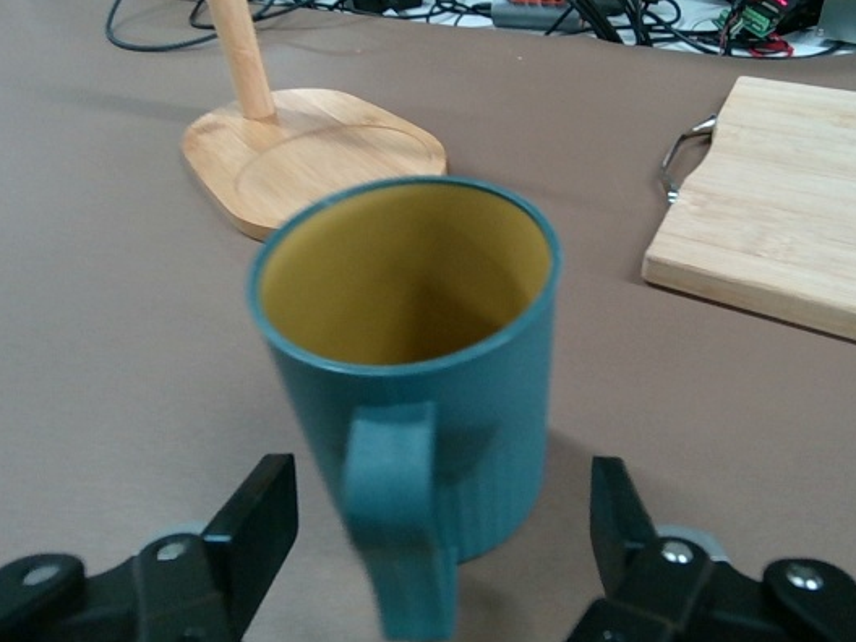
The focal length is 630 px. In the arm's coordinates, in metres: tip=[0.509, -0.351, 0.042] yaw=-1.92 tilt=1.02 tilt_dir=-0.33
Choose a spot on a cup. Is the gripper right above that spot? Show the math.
Cup: at (402, 297)
Where the gripper would land: (442, 502)
Gap right in the picture: about -0.016 m
Gap up in the picture: about 0.076 m
Picture right, in the arm's axes = (cos(yaw), sin(yaw)) = (cos(-1.92), sin(-1.92)) = (-0.342, -0.940)
Picture up, in the arm's axes = (-sin(yaw), cos(yaw)) = (0.940, -0.342)
Move = gap right * picture right + gap up * picture up = -0.016 * (-0.342, -0.940) + 0.076 * (0.940, -0.342) = (0.077, -0.011) m
Goal = tip + move = (0.509, -0.351) + (0.077, -0.011) = (0.586, -0.362) m
Length of the move = sqrt(0.077^2 + (-0.011)^2) = 0.078 m
Lined up (within 0.02 m)? 0.078 >= 0.02, so no
